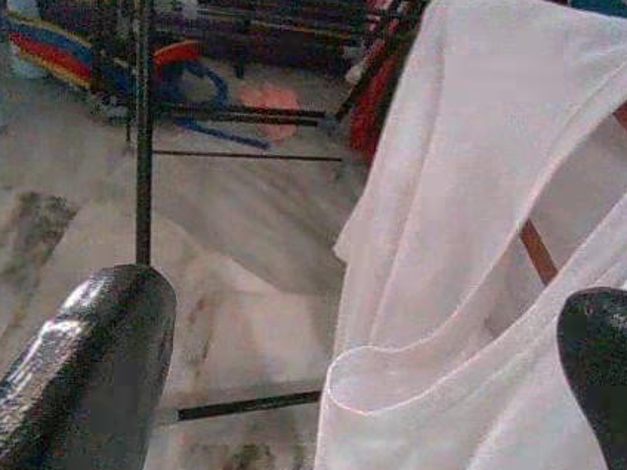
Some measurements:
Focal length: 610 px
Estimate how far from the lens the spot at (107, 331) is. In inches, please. 3.0 inches
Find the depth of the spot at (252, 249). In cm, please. 112.1 centimeters
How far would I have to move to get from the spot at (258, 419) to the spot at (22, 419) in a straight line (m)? 0.847 meters
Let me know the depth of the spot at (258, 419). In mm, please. 869 millimeters
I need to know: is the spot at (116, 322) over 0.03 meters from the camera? Yes
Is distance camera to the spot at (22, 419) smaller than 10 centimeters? Yes
